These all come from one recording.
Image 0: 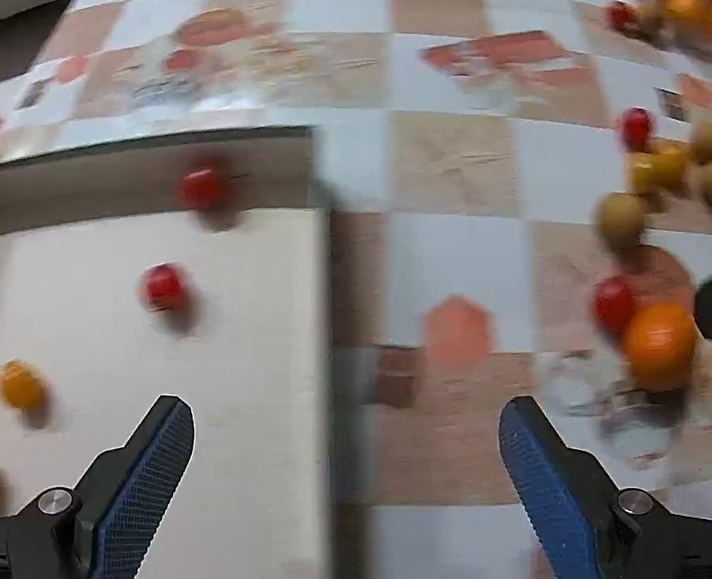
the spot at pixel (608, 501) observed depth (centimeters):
7.6
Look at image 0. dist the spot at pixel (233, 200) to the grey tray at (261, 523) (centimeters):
14.5
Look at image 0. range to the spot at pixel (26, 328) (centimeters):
20.0
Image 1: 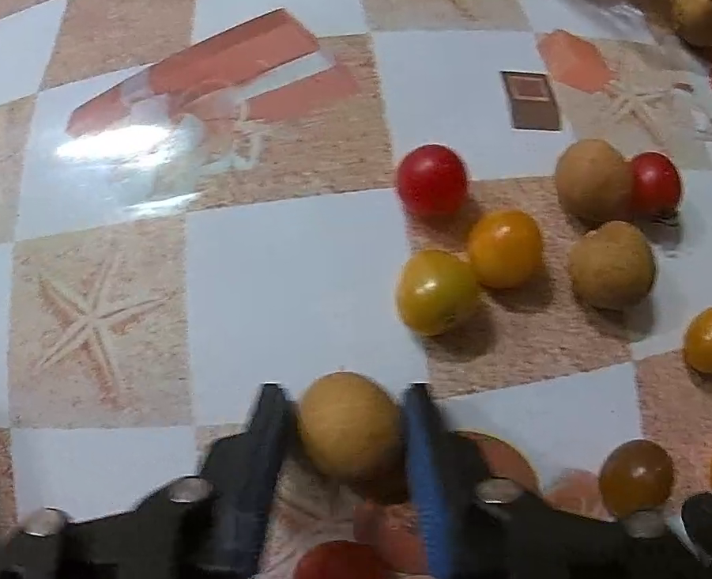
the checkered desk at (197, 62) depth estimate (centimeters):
15.7
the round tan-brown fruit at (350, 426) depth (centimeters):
10.7
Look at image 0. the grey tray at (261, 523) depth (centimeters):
17.0
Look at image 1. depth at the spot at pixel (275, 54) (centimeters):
15.8
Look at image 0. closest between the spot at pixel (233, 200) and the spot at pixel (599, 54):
spot at pixel (233, 200)
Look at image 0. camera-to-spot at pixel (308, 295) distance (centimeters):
20.6
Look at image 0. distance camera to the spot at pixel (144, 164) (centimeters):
21.4
